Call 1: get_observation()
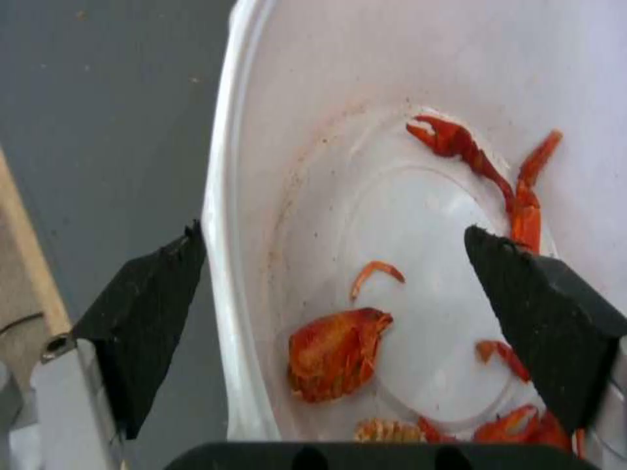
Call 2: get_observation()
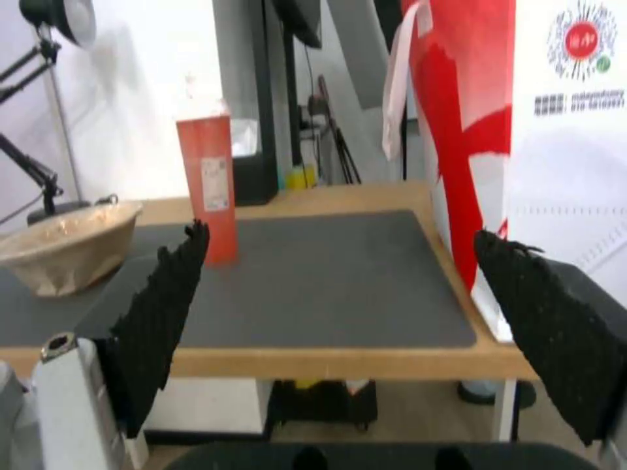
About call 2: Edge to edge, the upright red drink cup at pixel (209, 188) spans 0.063 m.
